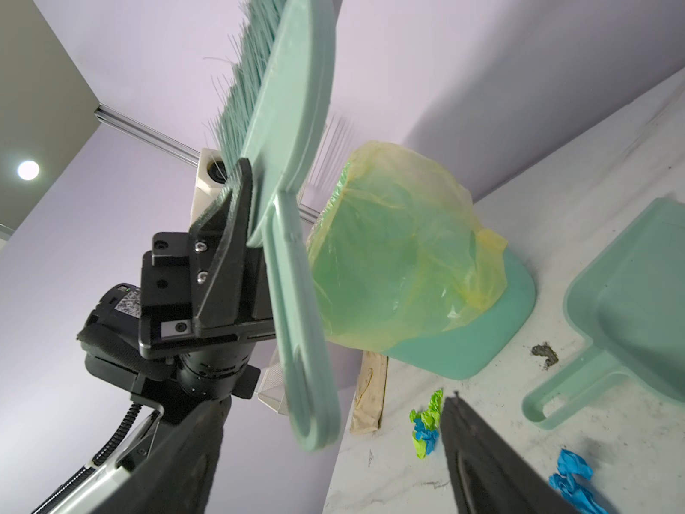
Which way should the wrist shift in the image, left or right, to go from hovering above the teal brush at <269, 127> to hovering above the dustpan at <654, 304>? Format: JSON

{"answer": "right"}

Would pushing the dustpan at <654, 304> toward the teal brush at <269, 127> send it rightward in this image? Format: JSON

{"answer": "no"}

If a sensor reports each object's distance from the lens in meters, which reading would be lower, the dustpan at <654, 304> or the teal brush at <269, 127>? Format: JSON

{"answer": "the teal brush"}

